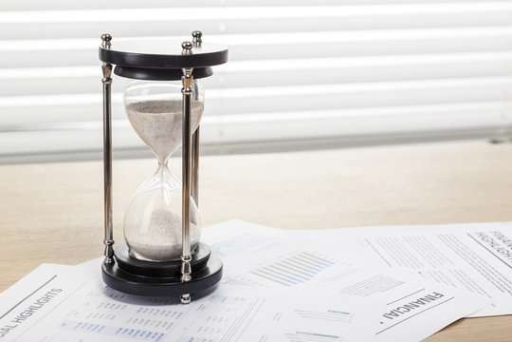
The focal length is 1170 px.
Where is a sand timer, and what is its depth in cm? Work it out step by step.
Position in the image: (162, 193)
Endpoints: (158, 39), (160, 295)
Span in pixels = sqrt((160 - 158)^2 + (295 - 39)^2) = 256 px
Physical span ≈ 19.1 cm
Depth = focal length * physical span / span in pixels = 1170 * 19.1 / 256 = 87.3 cm
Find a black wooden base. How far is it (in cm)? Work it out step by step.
Position in the image: (164, 277)
Endpoints: (103, 278), (221, 273)
Span in pixels = sqrt((221 - 103)^2 + (278 - 273)^2) = 118 px
Physical span ≈ 8.9 cm
Depth = focal length * physical span / span in pixels = 1170 * 8.9 / 118 = 88.2 cm
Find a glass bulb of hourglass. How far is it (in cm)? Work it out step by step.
Position in the image: (162, 186)
Endpoints: (158, 260), (160, 84)
Span in pixels = sqrt((160 - 158)^2 + (260 - 84)^2) = 176 px
Physical span ≈ 13.3 cm
Depth = focal length * physical span / span in pixels = 1170 * 13.3 / 176 = 88.4 cm
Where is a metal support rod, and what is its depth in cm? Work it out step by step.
Position in the image: (187, 169)
Endpoints: (185, 302), (187, 42)
Span in pixels = sqrt((187 - 185)^2 + (302 - 42)^2) = 260 px
Physical span ≈ 19.0 cm
Depth = focal length * physical span / span in pixels = 1170 * 19.0 / 260 = 85.5 cm
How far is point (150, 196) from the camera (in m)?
0.889
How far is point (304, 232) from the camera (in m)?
1.039
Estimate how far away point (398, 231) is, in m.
1.049
